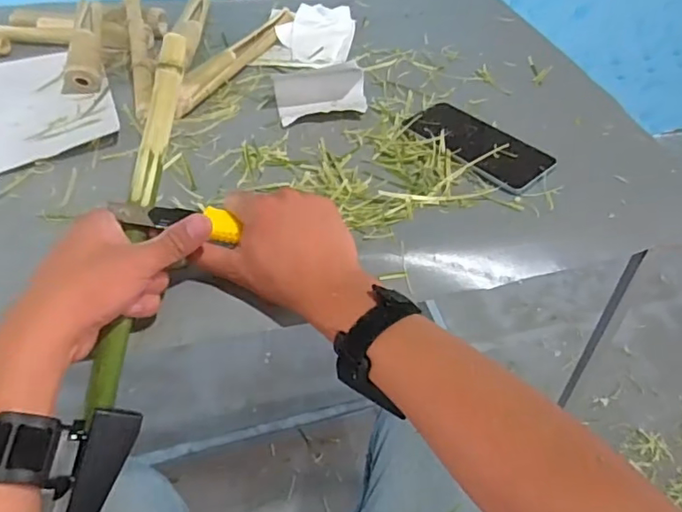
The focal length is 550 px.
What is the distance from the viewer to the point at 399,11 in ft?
2.781

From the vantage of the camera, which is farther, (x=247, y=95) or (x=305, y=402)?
(x=305, y=402)

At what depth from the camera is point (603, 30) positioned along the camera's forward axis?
72.63 inches

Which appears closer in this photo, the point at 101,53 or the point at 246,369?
the point at 101,53

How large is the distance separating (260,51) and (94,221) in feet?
1.384

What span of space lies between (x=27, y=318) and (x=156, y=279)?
0.087 meters

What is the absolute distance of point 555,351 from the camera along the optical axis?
4.896 ft

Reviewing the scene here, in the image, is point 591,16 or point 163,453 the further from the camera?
point 591,16

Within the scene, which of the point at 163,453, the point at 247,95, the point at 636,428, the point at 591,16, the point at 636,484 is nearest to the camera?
the point at 636,484

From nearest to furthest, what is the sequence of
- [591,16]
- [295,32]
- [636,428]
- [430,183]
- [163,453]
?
[430,183] < [295,32] < [163,453] < [636,428] < [591,16]

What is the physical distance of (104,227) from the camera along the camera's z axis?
1.320 ft

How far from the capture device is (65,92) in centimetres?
67.9

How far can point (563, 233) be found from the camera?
1.573 feet

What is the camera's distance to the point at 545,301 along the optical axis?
5.345ft

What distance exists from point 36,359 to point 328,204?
0.708 ft

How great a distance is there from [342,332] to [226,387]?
102.5 centimetres

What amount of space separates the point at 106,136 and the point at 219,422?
0.873m

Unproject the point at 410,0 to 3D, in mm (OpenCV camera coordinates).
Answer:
(114, -413, 880)

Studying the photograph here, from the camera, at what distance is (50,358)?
35.2 cm

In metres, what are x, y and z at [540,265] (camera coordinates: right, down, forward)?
(0.176, 0.008, 0.472)

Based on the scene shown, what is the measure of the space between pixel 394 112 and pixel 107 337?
1.272ft

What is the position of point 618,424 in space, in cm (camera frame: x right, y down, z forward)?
(70.7, 42.8, 135.5)

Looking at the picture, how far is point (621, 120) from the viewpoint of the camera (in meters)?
0.627
